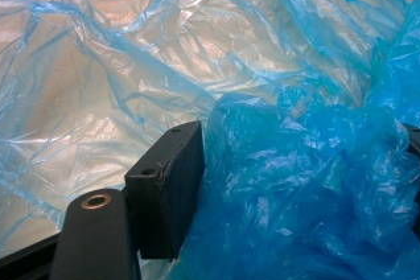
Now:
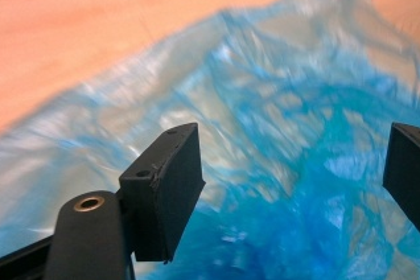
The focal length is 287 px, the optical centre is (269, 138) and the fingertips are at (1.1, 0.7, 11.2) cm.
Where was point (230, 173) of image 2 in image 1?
[277, 75]
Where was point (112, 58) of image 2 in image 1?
out of view
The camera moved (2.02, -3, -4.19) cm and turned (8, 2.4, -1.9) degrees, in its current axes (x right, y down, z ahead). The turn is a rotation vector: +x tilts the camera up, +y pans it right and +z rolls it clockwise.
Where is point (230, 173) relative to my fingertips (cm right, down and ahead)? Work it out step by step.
In image 1: (277, 75)
Lens distortion: small
Corrected for the turn = (277, 75) rotated by (-8, -2.4, 1.9) degrees = (266, 116)
Shift in y = 116 - 173 = -57 px
Pixels from centre = 116 - 138 = -22 px
Depth = (focal length * move down - pixels from centre * move ahead) / shift = (287 * (-3) - (-22) * (-4.19)) / (-57) = (-861 - 92.18) / (-57) = -953.18 / (-57) = 16.7 cm
Right of the camera = (x - centre x) * depth / focal length = (230 - 269) * 16.7 / 287 = -2.3 cm
Down from the camera = (y - centre y) * depth / focal length = (173 - 138) * 16.7 / 287 = 2.0 cm
From the fingertips = (right, down, depth) - fingertips = (-2.3, 2.0, 16.7) - (1.1, 0.7, 11.2) = (-3.4, 1.3, 5.5) cm
Is that point where the fingertips would close? no
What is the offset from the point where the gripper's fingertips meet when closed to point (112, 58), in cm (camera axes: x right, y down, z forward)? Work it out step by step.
In image 1: out of view, so can't triangulate
Depth by eye: about 22.3 cm
Right of the camera = (x - centre x) * depth / focal length = (112 - 269) * 22.3 / 287 = -12.2 cm
Down from the camera = (y - centre y) * depth / focal length = (58 - 138) * 22.3 / 287 = -6.2 cm
From the fingertips = (right, down, depth) - fingertips = (-12.2, -6.2, 22.3) - (1.1, 0.7, 11.2) = (-13.3, -6.9, 11.1) cm
Is that point where the fingertips would close? no
